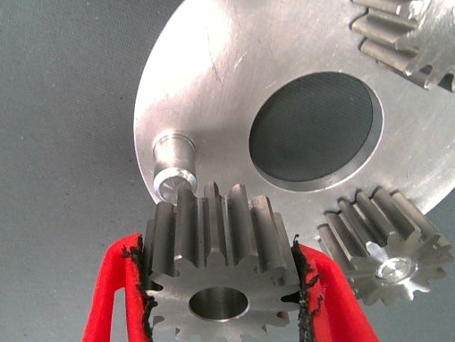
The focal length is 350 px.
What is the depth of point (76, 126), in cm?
13.8
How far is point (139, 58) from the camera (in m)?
0.125
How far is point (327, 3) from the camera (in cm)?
11.0
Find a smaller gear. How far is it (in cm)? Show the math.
Location: (387, 248)
Edges: (340, 202), (422, 291)
Apparent span = √((422 - 340)² + (291 - 202)²) = 121 px
True span ≈ 4.6 cm
Depth = focal length × true span / apparent span = 350 × 4.6 / 121 = 13.3 cm
